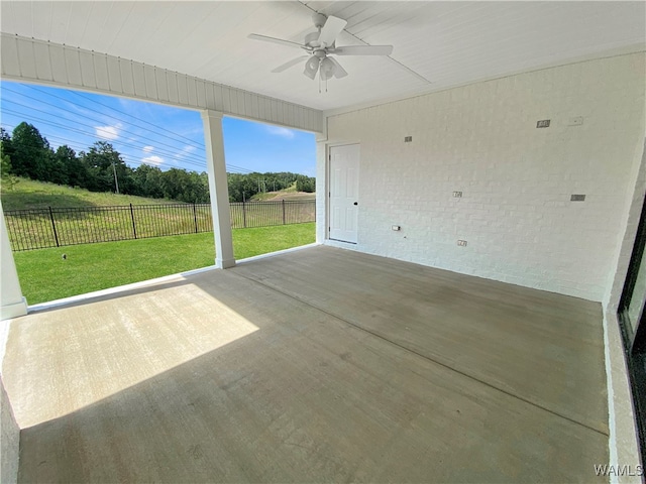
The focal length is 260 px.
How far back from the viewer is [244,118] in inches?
169

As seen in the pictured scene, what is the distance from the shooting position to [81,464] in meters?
1.26

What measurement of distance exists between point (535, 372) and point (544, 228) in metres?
2.22

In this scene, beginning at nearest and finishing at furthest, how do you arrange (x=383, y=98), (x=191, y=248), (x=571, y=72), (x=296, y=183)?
(x=571, y=72)
(x=383, y=98)
(x=191, y=248)
(x=296, y=183)

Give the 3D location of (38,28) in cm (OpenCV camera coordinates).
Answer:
(-261, -196, 238)

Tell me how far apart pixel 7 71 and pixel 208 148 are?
198cm

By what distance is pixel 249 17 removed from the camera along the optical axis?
222cm

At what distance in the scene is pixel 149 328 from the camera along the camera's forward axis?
2.52m

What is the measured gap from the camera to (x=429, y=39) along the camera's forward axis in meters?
2.58

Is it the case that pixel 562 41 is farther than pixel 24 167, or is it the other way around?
pixel 24 167

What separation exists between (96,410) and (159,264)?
4643 mm

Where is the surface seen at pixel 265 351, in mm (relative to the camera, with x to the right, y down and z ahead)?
(-476, 913, 2166)

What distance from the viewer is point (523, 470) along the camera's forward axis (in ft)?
4.06

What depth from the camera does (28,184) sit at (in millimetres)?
7113

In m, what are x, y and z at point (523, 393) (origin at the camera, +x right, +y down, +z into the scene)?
(1.33, 1.01, 1.72)

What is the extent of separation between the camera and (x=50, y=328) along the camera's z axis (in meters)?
2.48

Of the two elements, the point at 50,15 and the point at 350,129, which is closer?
the point at 50,15

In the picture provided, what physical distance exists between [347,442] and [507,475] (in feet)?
2.46

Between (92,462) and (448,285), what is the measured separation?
3736 mm

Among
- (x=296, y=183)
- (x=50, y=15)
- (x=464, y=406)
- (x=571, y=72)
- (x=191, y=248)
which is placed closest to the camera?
(x=464, y=406)

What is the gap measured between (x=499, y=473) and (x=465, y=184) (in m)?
3.57

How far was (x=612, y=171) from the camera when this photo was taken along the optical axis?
2875mm

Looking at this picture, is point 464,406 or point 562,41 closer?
point 464,406
